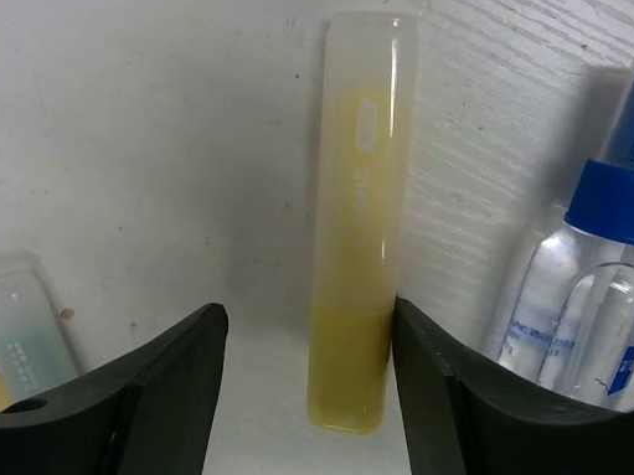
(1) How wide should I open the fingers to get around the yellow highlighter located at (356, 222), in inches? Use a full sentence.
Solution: A gripper closing on the yellow highlighter located at (356, 222) needs an opening of about 1.0 in.
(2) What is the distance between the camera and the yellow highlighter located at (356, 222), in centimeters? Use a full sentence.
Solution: The yellow highlighter located at (356, 222) is at a depth of 13.3 cm.
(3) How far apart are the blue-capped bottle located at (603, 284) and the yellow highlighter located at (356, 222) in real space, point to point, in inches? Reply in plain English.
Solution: Straight-line distance, the blue-capped bottle located at (603, 284) to the yellow highlighter located at (356, 222): 2.4 in.
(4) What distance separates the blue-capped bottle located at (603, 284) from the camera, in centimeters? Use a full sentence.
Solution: The camera sees the blue-capped bottle located at (603, 284) at a depth of 11.5 cm.
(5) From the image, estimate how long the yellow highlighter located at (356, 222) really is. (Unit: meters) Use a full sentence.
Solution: The length of the yellow highlighter located at (356, 222) is about 0.118 m.
